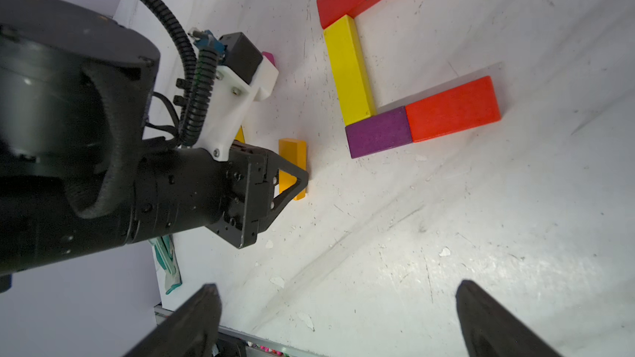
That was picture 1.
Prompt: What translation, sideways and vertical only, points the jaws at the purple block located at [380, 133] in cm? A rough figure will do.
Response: 4 cm right; 1 cm up

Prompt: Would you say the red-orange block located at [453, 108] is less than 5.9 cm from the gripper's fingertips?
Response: no

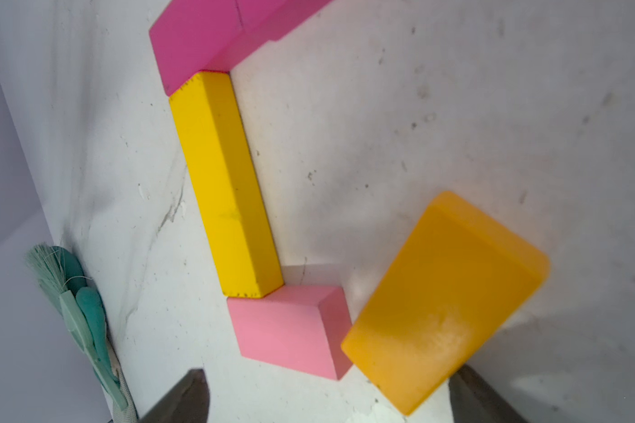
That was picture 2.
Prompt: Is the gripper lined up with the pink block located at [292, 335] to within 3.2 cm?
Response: yes

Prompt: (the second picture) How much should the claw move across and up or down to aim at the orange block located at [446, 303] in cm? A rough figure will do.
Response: 3 cm right; 3 cm up

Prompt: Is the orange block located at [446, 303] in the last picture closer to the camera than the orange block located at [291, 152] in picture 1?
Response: yes

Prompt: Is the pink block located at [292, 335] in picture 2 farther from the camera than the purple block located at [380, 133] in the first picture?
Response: no

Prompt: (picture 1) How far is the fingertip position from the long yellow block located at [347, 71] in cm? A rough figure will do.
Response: about 18 cm

